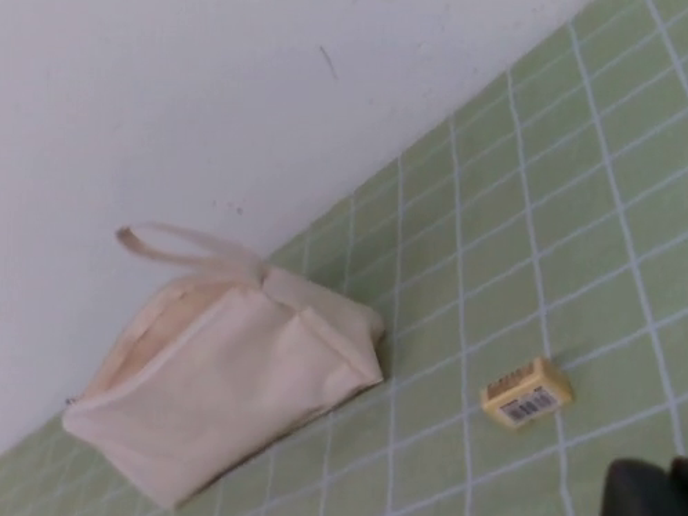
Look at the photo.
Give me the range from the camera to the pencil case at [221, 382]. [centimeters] About 45 cm.
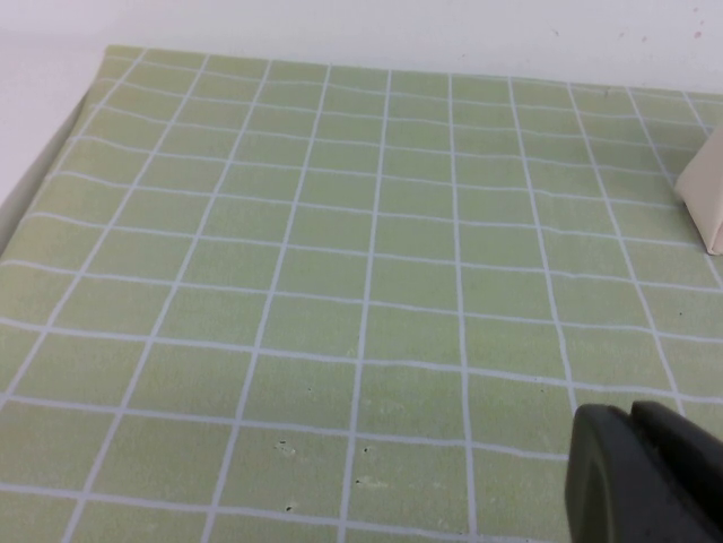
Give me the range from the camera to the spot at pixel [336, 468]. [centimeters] About 28 cm.
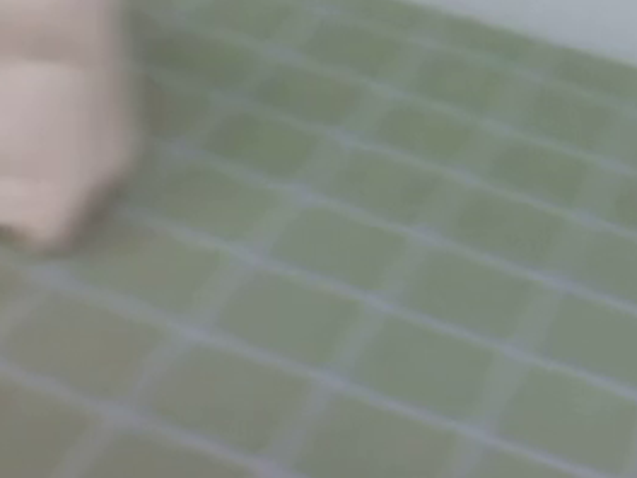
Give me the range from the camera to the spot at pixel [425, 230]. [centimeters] About 51 cm.
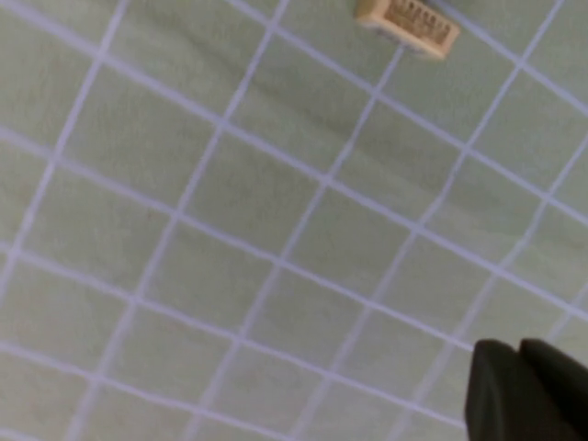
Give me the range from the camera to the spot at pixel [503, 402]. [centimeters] About 9 cm.
